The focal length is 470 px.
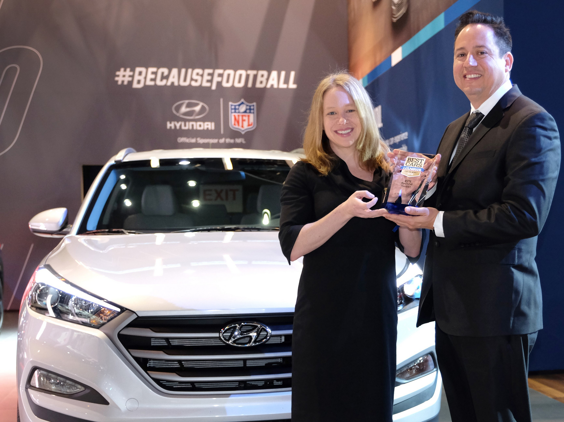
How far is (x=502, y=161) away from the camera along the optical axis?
1387 millimetres

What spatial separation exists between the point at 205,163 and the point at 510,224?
6.17ft

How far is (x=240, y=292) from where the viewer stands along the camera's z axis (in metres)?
1.69

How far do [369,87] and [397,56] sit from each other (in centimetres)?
100

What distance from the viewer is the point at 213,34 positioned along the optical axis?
6820 millimetres

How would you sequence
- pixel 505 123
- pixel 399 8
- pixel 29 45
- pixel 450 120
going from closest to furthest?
pixel 505 123
pixel 450 120
pixel 399 8
pixel 29 45

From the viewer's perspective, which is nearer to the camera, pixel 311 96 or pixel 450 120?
pixel 450 120

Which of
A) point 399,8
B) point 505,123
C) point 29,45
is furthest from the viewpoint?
point 29,45

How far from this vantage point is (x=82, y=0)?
6543 mm

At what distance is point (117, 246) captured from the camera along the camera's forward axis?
214cm

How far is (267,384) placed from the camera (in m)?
1.69

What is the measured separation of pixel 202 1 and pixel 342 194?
614cm

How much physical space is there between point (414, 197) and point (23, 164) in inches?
252

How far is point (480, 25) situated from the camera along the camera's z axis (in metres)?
1.50

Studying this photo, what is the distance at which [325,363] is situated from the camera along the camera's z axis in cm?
150

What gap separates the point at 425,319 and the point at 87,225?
1807 mm

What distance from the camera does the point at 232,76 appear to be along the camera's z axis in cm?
691

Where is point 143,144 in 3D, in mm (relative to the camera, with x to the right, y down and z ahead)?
(-1976, -956, 6754)

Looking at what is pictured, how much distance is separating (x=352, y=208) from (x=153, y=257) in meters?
0.95

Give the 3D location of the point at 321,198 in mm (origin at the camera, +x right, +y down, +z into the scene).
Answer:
(130, -40, 1557)

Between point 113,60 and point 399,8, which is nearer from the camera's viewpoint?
point 399,8

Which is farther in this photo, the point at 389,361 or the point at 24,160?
the point at 24,160

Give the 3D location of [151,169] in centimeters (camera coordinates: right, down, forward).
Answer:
(-76, -24, 278)
